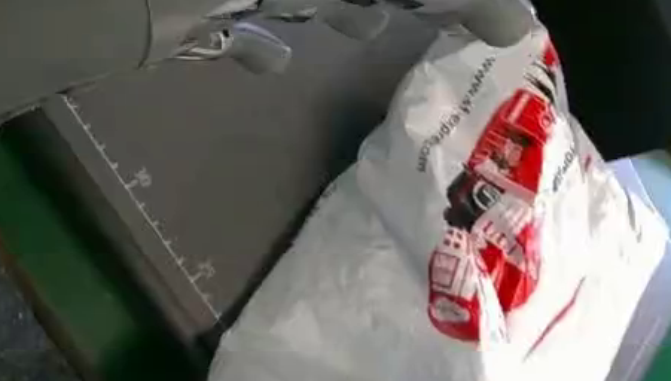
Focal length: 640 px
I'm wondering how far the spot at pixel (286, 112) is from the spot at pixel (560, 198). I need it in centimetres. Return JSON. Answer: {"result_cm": 13.5}
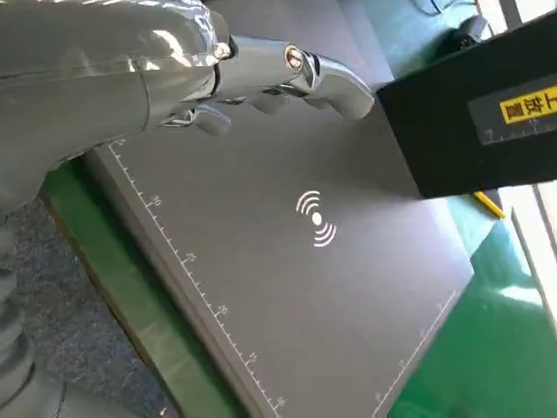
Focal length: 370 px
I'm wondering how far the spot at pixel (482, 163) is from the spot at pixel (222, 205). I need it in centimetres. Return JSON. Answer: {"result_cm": 25.9}
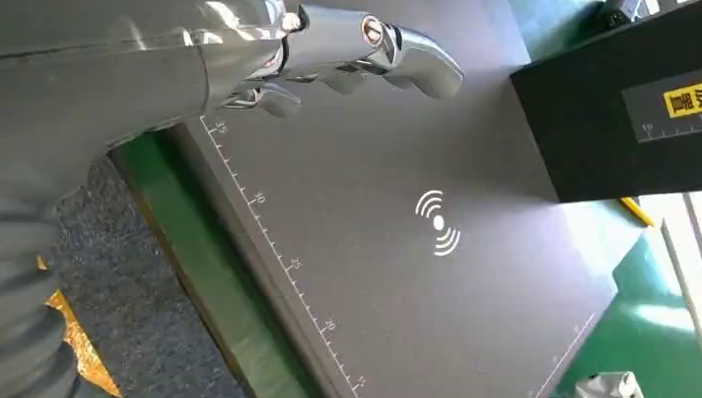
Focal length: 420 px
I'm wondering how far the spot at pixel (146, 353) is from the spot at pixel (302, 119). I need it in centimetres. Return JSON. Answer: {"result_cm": 79.2}
